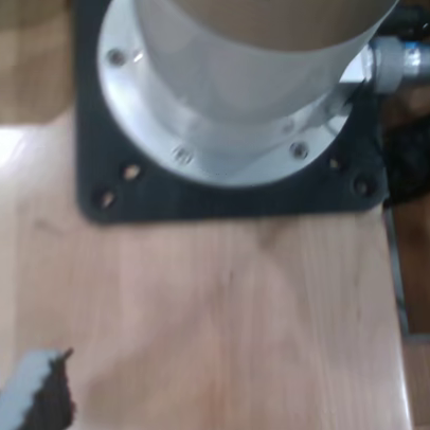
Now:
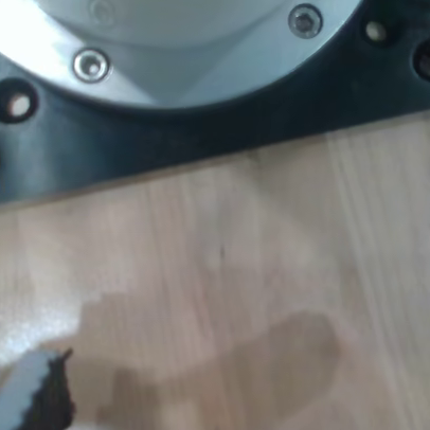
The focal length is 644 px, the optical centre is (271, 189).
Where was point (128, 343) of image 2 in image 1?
[169, 320]
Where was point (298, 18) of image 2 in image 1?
[295, 148]
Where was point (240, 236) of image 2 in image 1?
[243, 267]
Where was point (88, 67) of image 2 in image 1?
[181, 158]
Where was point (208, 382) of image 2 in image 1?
[212, 351]
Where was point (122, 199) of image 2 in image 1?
[178, 235]
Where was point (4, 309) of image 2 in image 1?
[100, 288]
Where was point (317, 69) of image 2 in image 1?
[301, 178]
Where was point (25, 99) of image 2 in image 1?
[137, 168]
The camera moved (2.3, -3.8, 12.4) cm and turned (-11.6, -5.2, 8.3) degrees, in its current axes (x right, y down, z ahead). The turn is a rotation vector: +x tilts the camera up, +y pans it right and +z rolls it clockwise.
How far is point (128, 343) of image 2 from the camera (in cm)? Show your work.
Match in image 1: (169, 320)
Lens distortion: small
With the camera's turn undone = (169, 320) rotated by (11.6, 5.2, -8.3) degrees = (240, 196)
Parallax in y = 196 - 343 = -147 px
Pixels from centre = 196 - 189 = 7 px
Depth = (focal length · move down - pixels from centre · move ahead) / parallax = (644 · (-3.8) - 7 · 12.4) / (-147) = (-2447.2 - 86.8) / (-147) = -2534 / (-147) = 17.2 cm
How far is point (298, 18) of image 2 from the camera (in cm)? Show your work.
Match in image 1: (295, 148)
Lens distortion: small
With the camera's turn undone = (295, 148) rotated by (11.6, 5.2, -8.3) degrees = (340, 6)
Parallax in x = 340 - 298 = 42 px
Pixels from centre = 340 - 271 = 69 px
Depth = (focal length · move right - pixels from centre · move ahead) / parallax = (644 · 2.3 - 69 · 12.4) / 42 = (1481.2 - 855.6) / 42 = 625.6 / 42 = 14.9 cm
